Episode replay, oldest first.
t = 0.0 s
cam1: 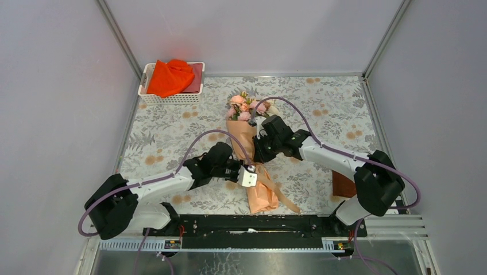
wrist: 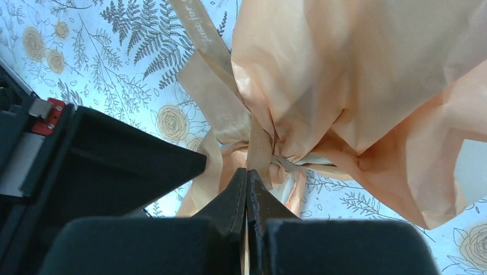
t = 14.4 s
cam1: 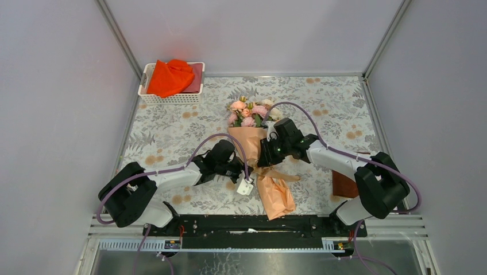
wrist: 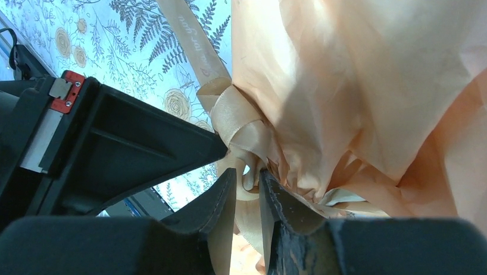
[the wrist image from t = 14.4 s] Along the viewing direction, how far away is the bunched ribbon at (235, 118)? 14.8 centimeters or so.
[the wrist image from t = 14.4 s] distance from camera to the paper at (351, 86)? I'd say 12.5 centimeters.
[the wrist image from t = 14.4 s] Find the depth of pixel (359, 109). Its depth is about 13.3 centimeters.
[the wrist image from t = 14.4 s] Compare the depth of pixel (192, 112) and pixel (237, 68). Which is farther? Looks like pixel (192, 112).
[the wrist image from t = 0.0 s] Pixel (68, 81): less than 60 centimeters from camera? Yep.
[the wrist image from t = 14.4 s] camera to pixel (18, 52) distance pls Looks like 40.3 centimeters.
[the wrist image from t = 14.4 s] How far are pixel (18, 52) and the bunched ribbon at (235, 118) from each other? They're about 44.4 centimeters apart.
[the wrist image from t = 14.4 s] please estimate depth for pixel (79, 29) Maybe 32.1 centimeters.
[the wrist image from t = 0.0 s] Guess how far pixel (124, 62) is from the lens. Its depth is about 27.4 centimeters.
